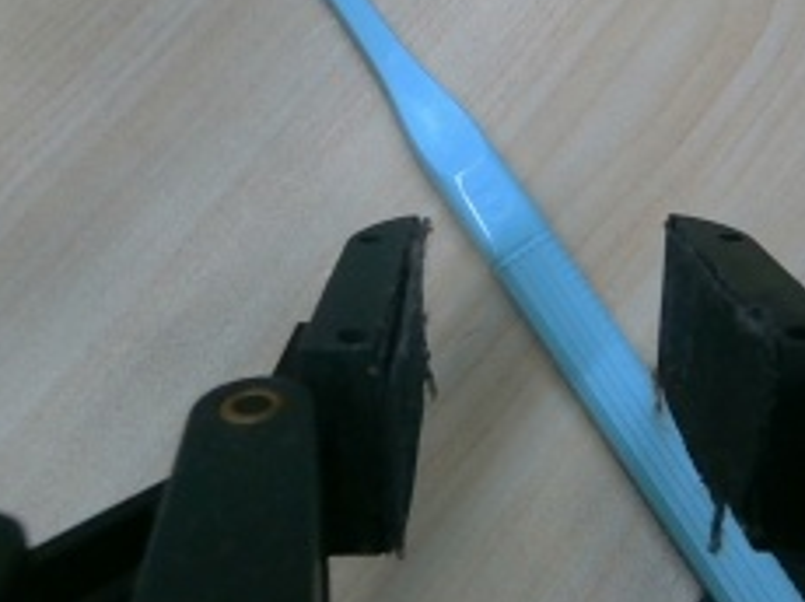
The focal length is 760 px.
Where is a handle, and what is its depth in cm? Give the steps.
Location: (568, 292)
Opposite edges: (522, 313), (580, 274)
Size in pixels = √((580 - 522)² + (313 - 274)²) = 70 px
True size ≈ 1.2 cm
Depth = focal length × true size / size in pixels = 760 × 1.2 / 70 = 13.0 cm
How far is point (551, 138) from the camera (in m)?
0.142
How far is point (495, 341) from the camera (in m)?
0.135
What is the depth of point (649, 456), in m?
0.129
